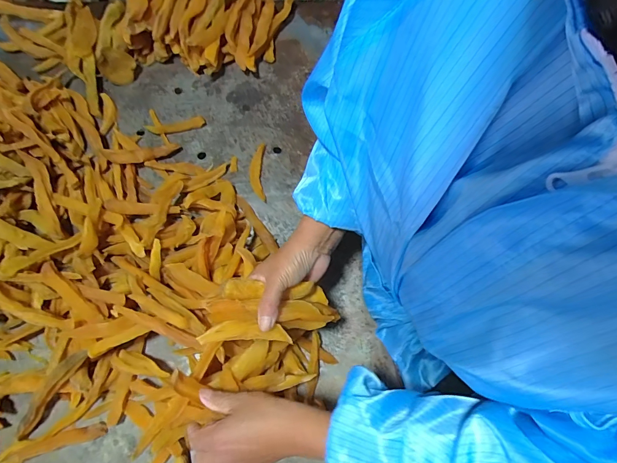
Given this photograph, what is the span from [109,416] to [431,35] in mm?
562

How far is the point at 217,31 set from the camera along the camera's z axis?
615 mm

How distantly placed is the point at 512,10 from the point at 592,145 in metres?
0.08

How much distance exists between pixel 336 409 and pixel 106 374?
13.87 inches

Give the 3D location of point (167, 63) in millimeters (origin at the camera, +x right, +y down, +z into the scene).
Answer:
(-264, -315, 645)

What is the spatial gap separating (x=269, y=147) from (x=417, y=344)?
404mm

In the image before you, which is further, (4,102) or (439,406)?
(4,102)

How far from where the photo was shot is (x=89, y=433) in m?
0.46

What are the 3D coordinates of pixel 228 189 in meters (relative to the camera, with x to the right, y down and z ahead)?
(-0.129, -0.068, 0.556)

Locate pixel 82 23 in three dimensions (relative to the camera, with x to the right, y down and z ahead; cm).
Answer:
(-42.0, -38.8, 64.0)

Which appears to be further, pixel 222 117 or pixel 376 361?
pixel 222 117

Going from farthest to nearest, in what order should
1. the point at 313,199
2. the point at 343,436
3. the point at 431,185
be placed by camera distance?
the point at 313,199
the point at 343,436
the point at 431,185

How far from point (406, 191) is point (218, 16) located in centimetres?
57.6

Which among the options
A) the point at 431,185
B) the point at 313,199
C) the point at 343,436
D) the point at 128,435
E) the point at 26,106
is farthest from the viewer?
the point at 26,106

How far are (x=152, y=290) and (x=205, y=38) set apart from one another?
0.44 m

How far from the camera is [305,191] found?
0.40 m

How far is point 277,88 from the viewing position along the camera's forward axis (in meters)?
0.65

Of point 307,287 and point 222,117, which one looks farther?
point 222,117

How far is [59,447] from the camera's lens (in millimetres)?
456

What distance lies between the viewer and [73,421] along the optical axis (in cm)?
46.5

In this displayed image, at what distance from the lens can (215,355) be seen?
0.43 metres

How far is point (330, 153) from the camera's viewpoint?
1.232 ft

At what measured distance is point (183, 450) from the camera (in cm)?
45.6
